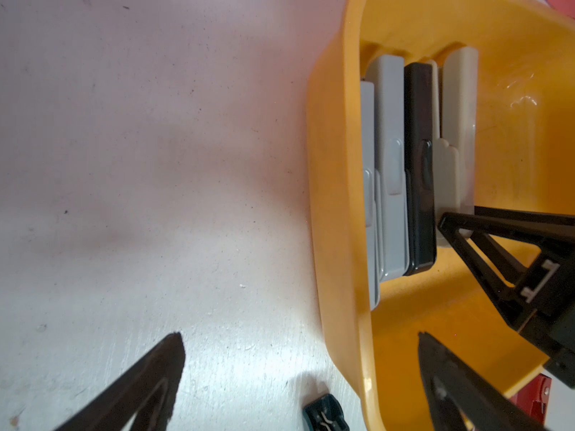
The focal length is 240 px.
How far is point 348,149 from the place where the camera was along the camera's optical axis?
0.326 ft

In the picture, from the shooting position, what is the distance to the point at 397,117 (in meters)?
0.151

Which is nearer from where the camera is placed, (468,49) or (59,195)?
(59,195)

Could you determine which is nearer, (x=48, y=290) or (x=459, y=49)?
(x=48, y=290)

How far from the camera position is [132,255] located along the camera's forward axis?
13.2 centimetres

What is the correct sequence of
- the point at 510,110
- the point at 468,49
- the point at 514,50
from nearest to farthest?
the point at 468,49
the point at 514,50
the point at 510,110

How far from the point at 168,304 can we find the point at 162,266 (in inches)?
0.83

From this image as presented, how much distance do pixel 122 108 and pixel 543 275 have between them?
26.2 cm

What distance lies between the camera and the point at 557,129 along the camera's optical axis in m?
0.277

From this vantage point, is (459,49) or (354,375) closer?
(354,375)

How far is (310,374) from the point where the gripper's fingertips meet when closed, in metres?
0.107

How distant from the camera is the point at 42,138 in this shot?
0.115 m

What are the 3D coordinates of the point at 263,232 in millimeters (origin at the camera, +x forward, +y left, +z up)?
(160, 15, -10)

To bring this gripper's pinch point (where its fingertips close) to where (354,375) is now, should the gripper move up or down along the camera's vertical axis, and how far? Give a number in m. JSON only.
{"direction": "down", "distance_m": 0.025}

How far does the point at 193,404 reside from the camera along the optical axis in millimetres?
150

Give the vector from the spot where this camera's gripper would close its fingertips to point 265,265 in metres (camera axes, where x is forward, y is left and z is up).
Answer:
(0.066, 0.018, 0.018)

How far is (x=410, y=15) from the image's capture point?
5.22 inches

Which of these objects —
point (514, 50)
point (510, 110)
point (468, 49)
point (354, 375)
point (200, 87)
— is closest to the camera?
point (354, 375)

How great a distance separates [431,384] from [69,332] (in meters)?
0.164

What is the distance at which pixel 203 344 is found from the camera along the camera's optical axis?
0.492ft

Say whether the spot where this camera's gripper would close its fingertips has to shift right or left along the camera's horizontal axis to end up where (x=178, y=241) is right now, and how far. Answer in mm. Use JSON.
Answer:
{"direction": "left", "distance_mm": 66}

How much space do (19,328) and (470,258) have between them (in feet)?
0.884

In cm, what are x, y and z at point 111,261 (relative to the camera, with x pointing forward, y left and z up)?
(12.9, 9.1, -2.2)

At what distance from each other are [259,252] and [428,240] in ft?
0.403

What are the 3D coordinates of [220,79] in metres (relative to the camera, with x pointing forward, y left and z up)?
(0.143, 0.039, 0.076)

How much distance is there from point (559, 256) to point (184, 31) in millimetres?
248

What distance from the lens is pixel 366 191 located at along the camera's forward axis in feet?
0.479
